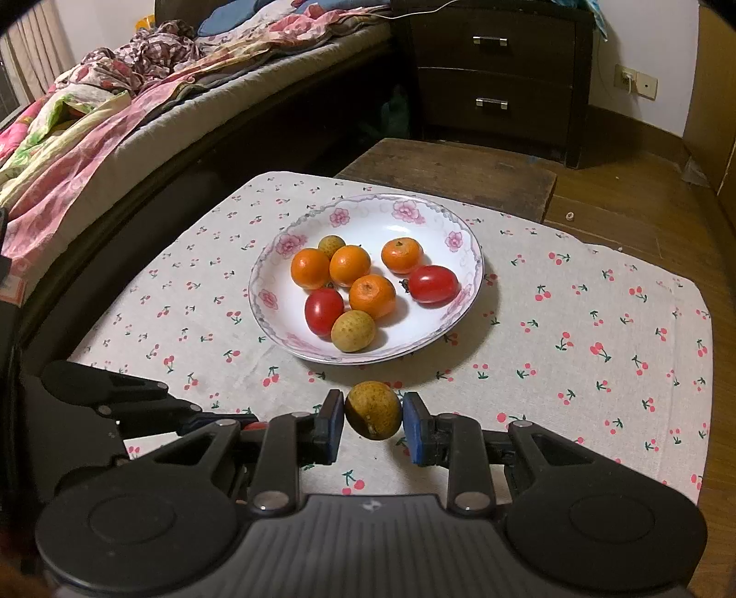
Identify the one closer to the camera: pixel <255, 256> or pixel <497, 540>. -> Pixel <497, 540>.
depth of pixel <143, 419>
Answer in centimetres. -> Around 15.7 cm.
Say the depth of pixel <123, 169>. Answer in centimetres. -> Around 32.9 cm.
